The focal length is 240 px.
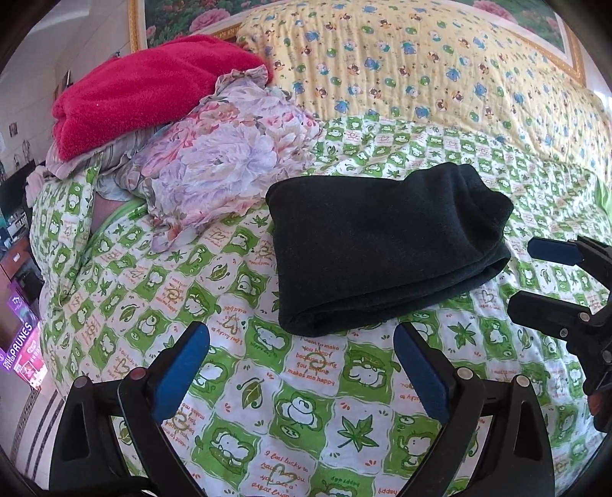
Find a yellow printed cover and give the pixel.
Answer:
(420, 69)

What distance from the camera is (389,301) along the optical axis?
0.510ft

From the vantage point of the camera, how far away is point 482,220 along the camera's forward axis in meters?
0.17

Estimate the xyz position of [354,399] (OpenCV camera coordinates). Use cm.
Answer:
(3.6, 9.5, 13.2)

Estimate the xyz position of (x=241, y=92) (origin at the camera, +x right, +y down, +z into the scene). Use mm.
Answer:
(-119, -329, 380)

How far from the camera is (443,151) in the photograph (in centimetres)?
38.5

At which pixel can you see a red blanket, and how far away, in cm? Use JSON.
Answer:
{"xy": [145, 95], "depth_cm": 24.4}

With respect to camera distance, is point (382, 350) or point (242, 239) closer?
point (382, 350)

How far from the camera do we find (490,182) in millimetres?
327

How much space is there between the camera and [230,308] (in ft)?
0.64

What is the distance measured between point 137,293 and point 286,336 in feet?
0.57

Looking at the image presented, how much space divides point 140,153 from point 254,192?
8.89 inches

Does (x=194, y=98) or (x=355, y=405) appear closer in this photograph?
(x=355, y=405)

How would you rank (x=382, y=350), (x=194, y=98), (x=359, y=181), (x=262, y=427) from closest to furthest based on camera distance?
(x=262, y=427) → (x=382, y=350) → (x=359, y=181) → (x=194, y=98)

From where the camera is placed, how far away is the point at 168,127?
338 millimetres

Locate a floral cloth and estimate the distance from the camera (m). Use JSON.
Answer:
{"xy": [229, 152], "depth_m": 0.342}

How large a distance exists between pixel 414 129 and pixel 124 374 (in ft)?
2.13

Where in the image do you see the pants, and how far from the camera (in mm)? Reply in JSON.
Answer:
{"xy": [382, 245], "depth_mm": 166}

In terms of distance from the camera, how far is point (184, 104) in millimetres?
321

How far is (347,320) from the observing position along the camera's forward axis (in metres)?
0.17

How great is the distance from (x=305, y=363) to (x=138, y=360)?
14.6 cm
